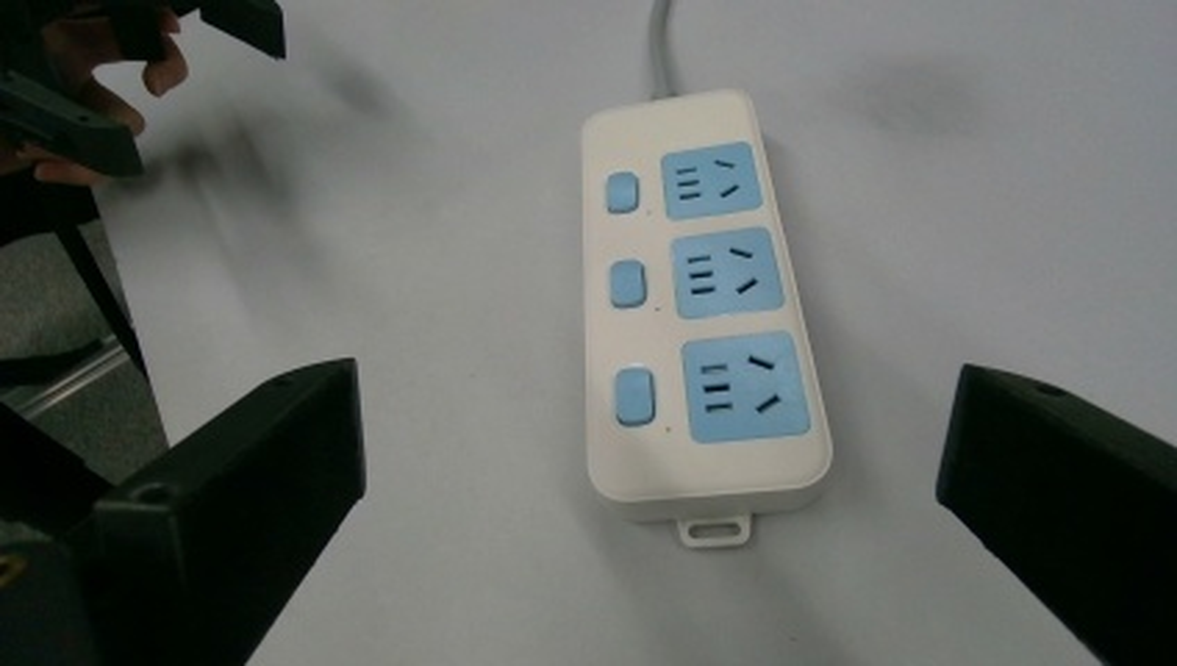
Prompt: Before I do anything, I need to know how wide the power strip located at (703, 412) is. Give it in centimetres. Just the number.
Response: 6.9

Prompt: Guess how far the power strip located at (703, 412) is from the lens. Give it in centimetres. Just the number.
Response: 18.0

